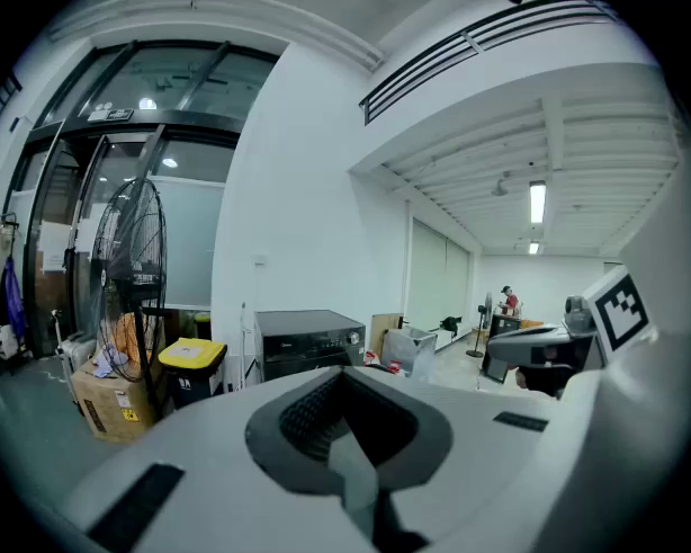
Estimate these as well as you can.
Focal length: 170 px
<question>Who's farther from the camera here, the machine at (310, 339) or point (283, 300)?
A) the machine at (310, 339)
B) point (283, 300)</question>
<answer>B)</answer>
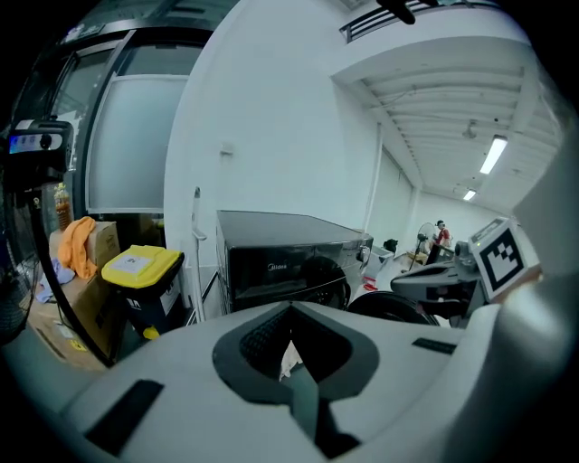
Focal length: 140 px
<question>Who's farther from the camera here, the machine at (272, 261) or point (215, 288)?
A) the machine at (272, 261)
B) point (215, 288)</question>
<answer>B)</answer>
